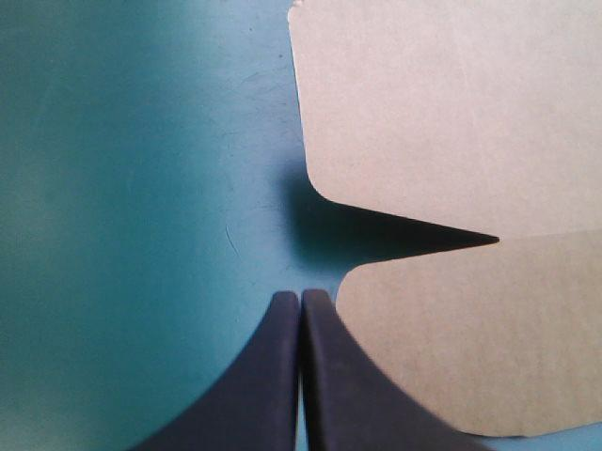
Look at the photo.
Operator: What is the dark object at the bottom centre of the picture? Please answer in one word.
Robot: Gripper
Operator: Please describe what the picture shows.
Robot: The picture shows a tan, cardboard-like item with two rounded flaps on a teal surface, with dark gripper fingers reaching in from the bottom edge.
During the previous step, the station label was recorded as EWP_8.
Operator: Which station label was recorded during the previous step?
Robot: The recorded station label was EWP_8.
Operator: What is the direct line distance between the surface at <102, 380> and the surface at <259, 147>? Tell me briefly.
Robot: 17.2cm
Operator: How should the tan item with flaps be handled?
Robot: It should be held lightly by an edge so that its flaps are not bent or creased.
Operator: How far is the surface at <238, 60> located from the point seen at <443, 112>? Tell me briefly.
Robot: Just about 17.6cm.
